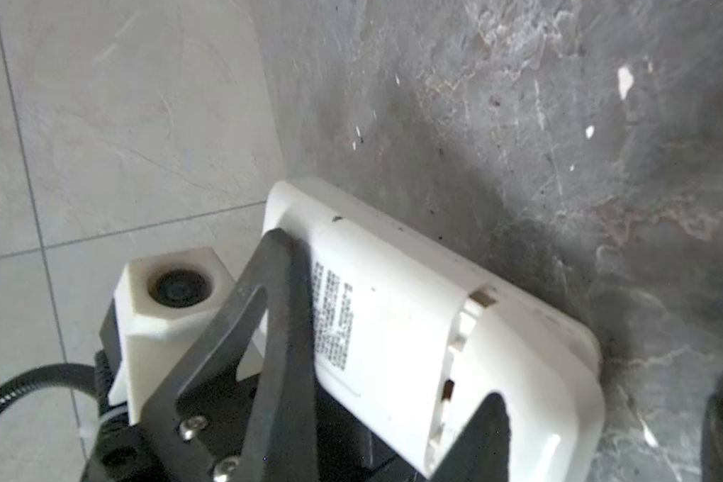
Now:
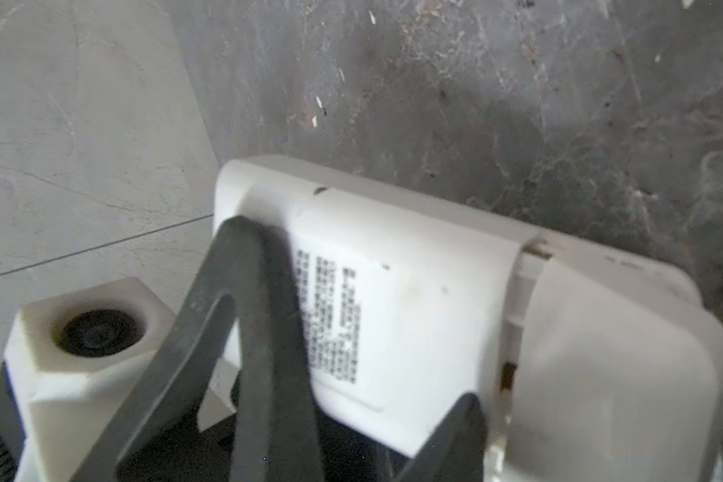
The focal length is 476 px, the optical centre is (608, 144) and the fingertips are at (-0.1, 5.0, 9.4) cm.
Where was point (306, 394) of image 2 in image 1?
[309, 372]
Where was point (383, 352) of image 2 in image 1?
[364, 353]
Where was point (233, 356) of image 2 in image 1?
[264, 332]
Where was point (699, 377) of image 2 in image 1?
[567, 413]
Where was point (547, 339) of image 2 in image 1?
[477, 368]
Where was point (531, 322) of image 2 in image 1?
[467, 353]
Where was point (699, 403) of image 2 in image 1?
[565, 432]
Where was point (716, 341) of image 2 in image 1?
[586, 393]
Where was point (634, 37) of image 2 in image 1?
[558, 148]
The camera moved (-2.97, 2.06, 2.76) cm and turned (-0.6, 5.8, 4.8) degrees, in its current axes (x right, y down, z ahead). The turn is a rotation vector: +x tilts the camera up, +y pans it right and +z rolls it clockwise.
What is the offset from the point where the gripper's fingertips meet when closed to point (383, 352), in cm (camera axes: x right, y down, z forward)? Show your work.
Same point in image 1: (364, 353)
Lens distortion: small
Without the rotation = (364, 353) rotated by (0.6, -5.8, -4.8) degrees = (321, 382)
Disparity in x = 321 - 383 = -62 px
Pixels from centre = 321 - 608 = -287 px
Depth = (focal length · move right - pixels from centre · move ahead) / disparity = (476 · (-2.97) - (-287) · 2.76) / (-62) = (-1413.72 - (-792.12)) / (-62) = -621.6 / (-62) = 10.0 cm
Right of the camera ≈ -4.7 cm
Down from the camera ≈ 4.1 cm
From the fingertips = (right, down, depth) - fingertips = (-4.7, 4.1, 10.0) - (-0.1, 5.0, 9.4) = (-4.6, -0.9, 0.6) cm
Would closing now pinch that exact spot? maybe
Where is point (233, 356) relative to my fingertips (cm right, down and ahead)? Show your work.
Same point in image 1: (264, 332)
Lens distortion: small, but non-square pixels can throw off triangulation
Depth by eye ≈ 11.9 cm
Right of the camera ≈ -9.4 cm
Down from the camera ≈ 5.0 cm
From the fingertips = (right, down, depth) - fingertips = (-9.4, 5.0, 11.9) - (-0.1, 5.0, 9.4) = (-9.3, 0.0, 2.5) cm
Would closing now pinch that exact spot? no
